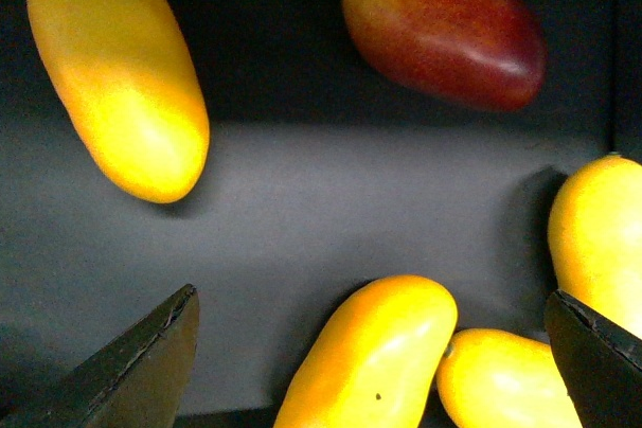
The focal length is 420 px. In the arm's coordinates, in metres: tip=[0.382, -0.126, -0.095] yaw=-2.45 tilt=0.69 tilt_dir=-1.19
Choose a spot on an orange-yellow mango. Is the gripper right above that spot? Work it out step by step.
Orange-yellow mango: at (363, 384)
Going straight down, the gripper lands at: (293, 279)
Error right in the picture ~ 0.024 m
Error up in the picture ~ -0.042 m
Picture right, in the arm's axes = (cos(yaw), sin(yaw)) = (cos(-2.45), sin(-2.45)) = (-0.770, -0.638)
Picture up, in the arm's axes = (-sin(yaw), cos(yaw)) = (0.638, -0.770)
Move = error right * picture right + error up * picture up = 0.024 * (-0.770, -0.638) + (-0.042) * (0.638, -0.770) = (-0.045, 0.017) m
Target = tip + move = (0.382, -0.126) + (-0.045, 0.017) = (0.337, -0.109) m
Length of the move = sqrt((-0.045)**2 + 0.017**2) = 0.048 m
Lined up (within 0.02 m)? 0.048 >= 0.02, so no
